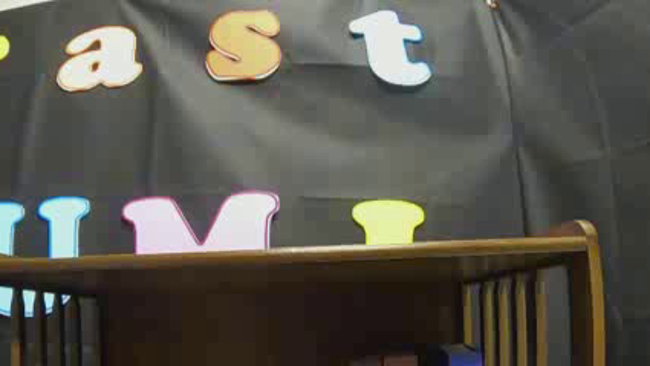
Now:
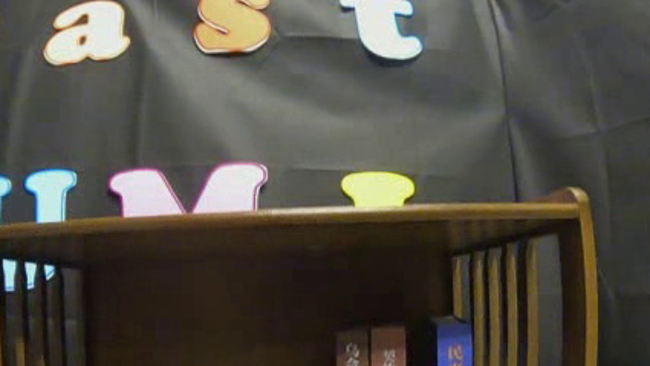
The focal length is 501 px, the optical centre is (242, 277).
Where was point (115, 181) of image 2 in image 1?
[128, 209]
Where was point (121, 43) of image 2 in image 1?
[134, 70]
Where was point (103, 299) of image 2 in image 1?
[118, 327]
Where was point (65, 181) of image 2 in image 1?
[78, 208]
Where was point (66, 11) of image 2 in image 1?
[78, 36]
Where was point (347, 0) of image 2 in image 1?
[357, 27]
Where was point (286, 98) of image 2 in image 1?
[297, 126]
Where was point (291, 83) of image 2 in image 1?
[302, 111]
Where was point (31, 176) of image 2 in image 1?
[44, 203]
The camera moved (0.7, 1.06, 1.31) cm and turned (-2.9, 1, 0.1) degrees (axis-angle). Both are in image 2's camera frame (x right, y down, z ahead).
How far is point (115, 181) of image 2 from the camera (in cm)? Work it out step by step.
Same point in image 1: (128, 209)
Lens distortion: too large to triangulate
Depth ≈ 107.2 cm
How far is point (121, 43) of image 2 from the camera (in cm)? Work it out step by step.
Same point in image 1: (134, 70)
Lens distortion: too large to triangulate
Depth ≈ 111.0 cm
